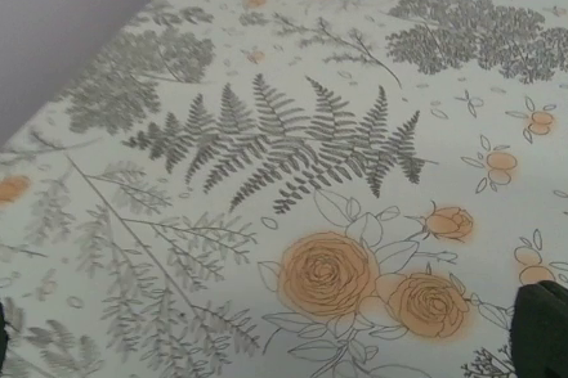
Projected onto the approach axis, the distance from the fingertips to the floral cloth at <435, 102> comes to 8 inches.
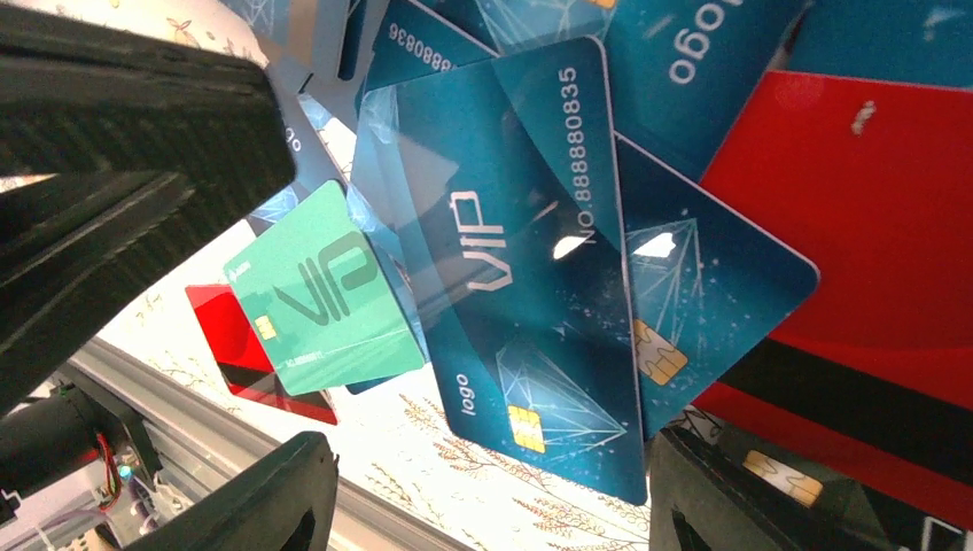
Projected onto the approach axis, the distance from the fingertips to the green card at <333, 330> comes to 2 inches.
